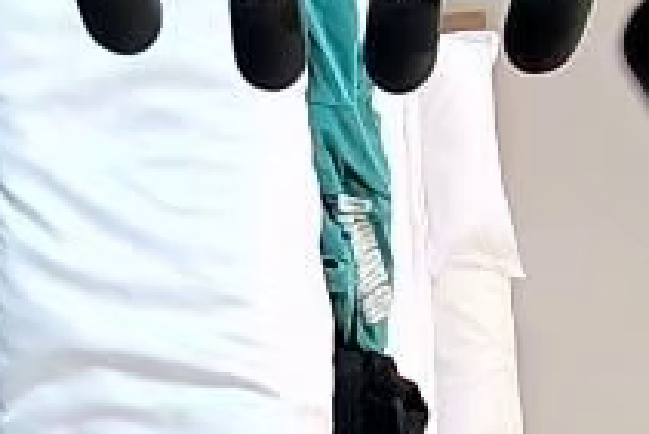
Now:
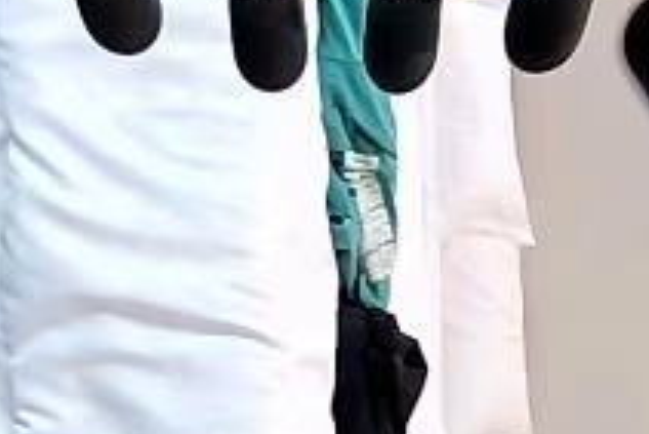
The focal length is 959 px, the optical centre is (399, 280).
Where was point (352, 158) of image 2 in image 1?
[345, 201]
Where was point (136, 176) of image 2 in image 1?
[130, 226]
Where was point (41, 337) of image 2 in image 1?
[33, 392]
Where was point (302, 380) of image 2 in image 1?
[301, 429]
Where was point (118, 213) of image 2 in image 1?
[111, 264]
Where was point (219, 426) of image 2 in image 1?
out of view
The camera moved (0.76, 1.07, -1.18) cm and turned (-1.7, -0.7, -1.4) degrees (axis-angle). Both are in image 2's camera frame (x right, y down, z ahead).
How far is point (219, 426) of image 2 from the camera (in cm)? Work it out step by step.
Match in image 1: out of view, so can't triangulate
Depth ≈ 67.8 cm
